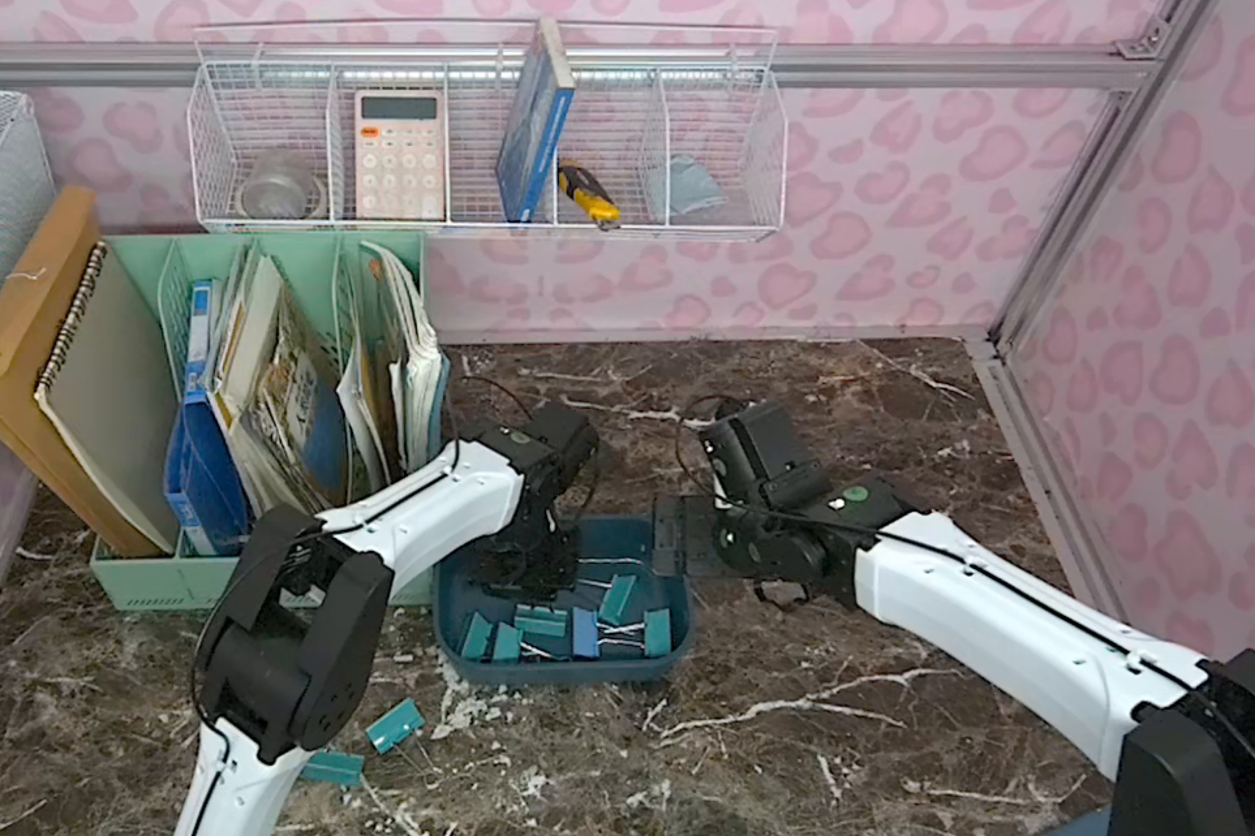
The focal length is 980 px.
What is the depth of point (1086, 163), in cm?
106.4
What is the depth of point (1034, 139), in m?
1.062
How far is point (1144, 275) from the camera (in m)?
1.027
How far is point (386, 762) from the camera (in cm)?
89.2
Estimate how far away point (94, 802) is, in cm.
87.7
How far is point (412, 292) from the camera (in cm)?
90.8
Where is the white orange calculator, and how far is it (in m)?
(400, 134), 0.955 m
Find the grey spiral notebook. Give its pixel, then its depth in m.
(108, 383), 0.839 m
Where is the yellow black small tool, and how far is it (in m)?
(597, 205), 0.943 m
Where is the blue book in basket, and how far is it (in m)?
(544, 95), 0.869 m
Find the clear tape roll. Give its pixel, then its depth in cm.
(266, 192), 97.8 cm
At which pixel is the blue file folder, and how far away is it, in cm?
(205, 490), 96.5 cm
